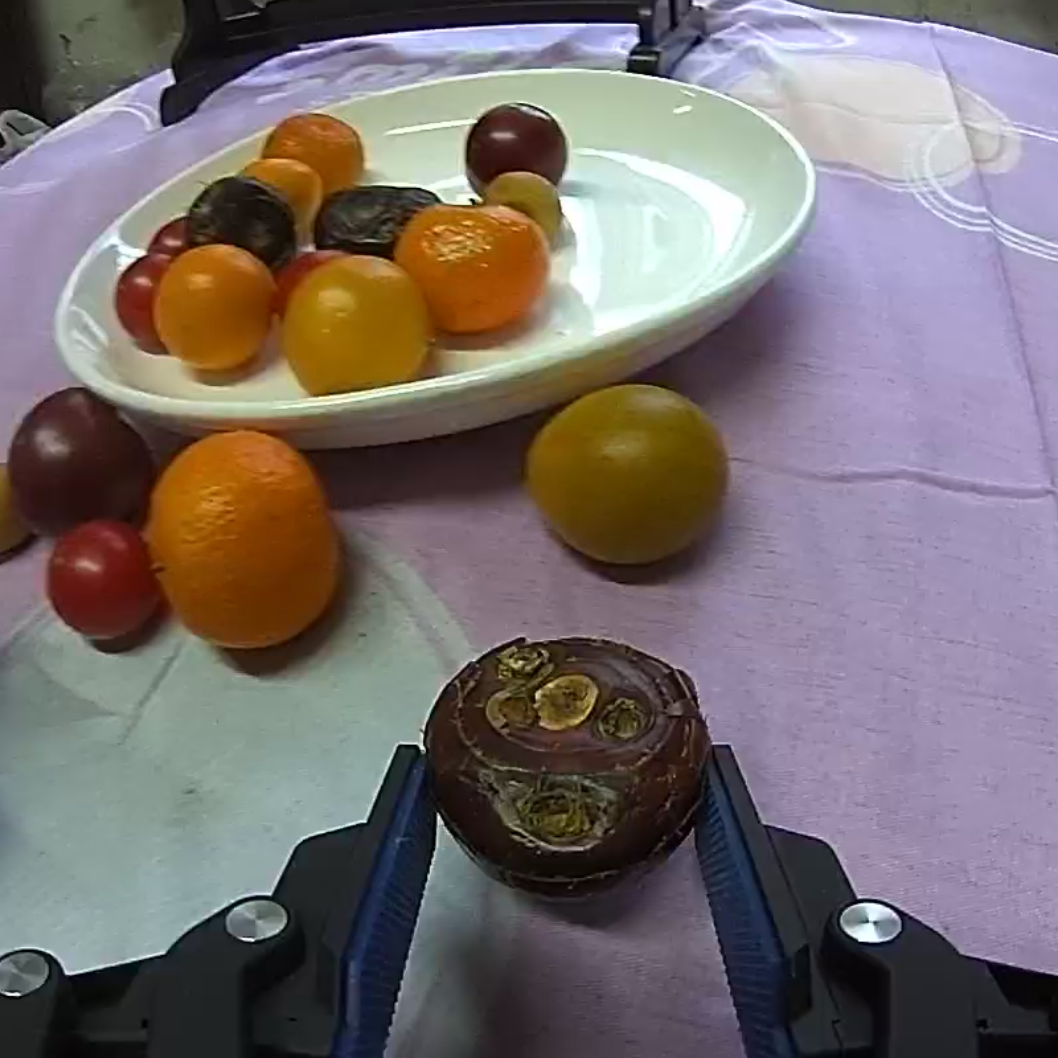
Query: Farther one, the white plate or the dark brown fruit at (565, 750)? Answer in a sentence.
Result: Between the white plate and the dark brown fruit at (565, 750), the one lying at greater depth is the white plate.
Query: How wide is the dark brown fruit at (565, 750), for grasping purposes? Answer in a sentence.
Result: Edge to edge, the dark brown fruit at (565, 750) spans 0.038 m.
